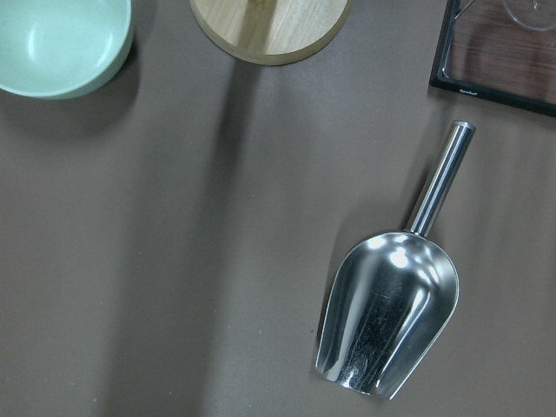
Input: Estimate the distance between the camera and the spot at column 345, row 327. Answer in centimeters.
Output: 33.5
Input: How far into the scene is the spot at column 216, row 293, counting from the camera? Answer in centimeters.
Output: 35.3
Input: Compute the depth of the spot at column 180, row 170 in camera coordinates. Answer in centimeters.
Output: 35.6
Input: What depth would a depth sensor at the camera report for the spot at column 19, row 148? Answer in centimeters.
Output: 35.3
Input: How far off is the spot at column 392, row 91 from whoever took this picture? Answer in centimeters.
Output: 36.5
Input: Are the camera and the spot at column 246, row 377 more than 20 cm apart?
Output: Yes
